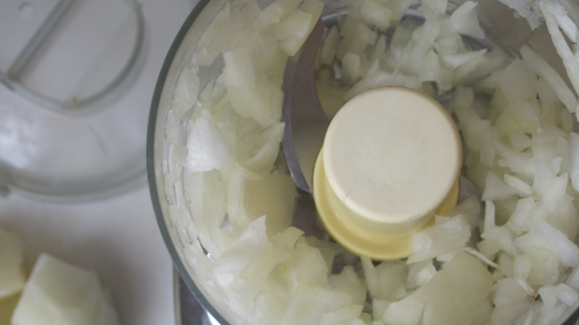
> the cream colored center hub how wide
(in centimetres)
5.0 centimeters
> What's the depth to the cream colored center hub, in centimetres?
27.1 centimeters
